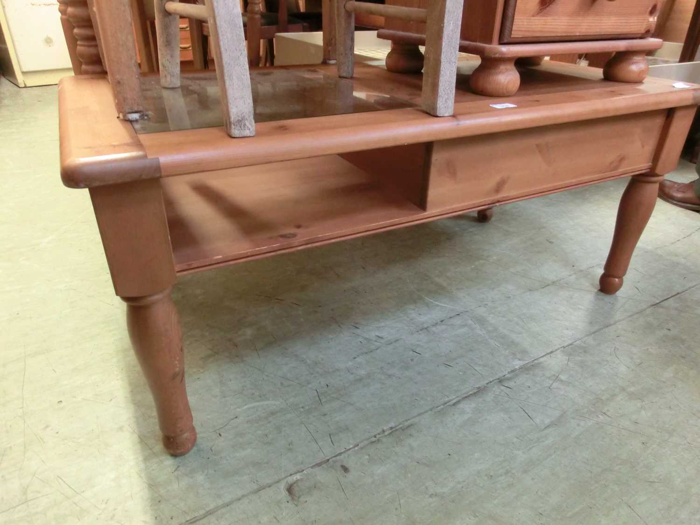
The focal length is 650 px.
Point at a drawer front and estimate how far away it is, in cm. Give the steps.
Pixel: (539, 160)
Edge pixels: (428, 183), (659, 135)
Size in the image = √((659 − 428)² + (183 − 135)²) = 236 px
Physical size ≈ 45.5 cm
Depth = focal length × physical size / size in the image = 650 × 45.5 / 236 = 125.3 cm
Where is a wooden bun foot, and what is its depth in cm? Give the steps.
Pixel: (495, 78)
Edge pixels: (469, 80), (519, 75)
Size in the image = √((519 − 469)² + (80 − 75)²) = 50 px
Physical size ≈ 9.7 cm
Depth = focal length × physical size / size in the image = 650 × 9.7 / 50 = 126.1 cm
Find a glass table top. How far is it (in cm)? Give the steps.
Pixel: (265, 99)
Edge pixels: (145, 106), (412, 103)
Size in the image = √((412 − 145)² + (106 − 103)²) = 267 px
Physical size ≈ 48.8 cm
Depth = focal length × physical size / size in the image = 650 × 48.8 / 267 = 118.8 cm
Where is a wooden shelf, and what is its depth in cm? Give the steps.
Pixel: (275, 210)
Edge pixels: (168, 222), (422, 210)
Size in the image = √((422 − 168)² + (222 − 210)²) = 254 px
Physical size ≈ 46.6 cm
Depth = focal length × physical size / size in the image = 650 × 46.6 / 254 = 119.3 cm
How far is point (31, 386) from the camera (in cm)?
128.5
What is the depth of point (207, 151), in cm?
91.9
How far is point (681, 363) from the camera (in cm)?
140.5
